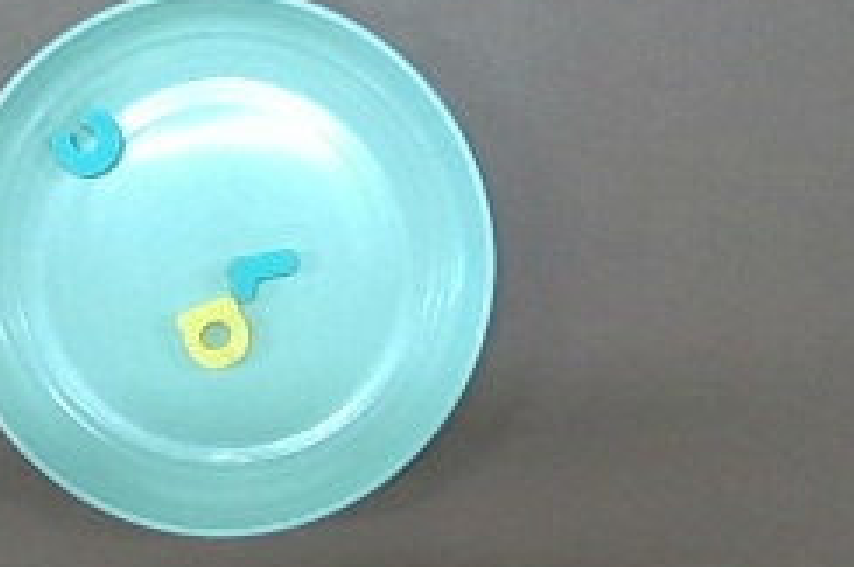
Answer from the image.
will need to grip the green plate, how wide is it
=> 19.6 cm wide.
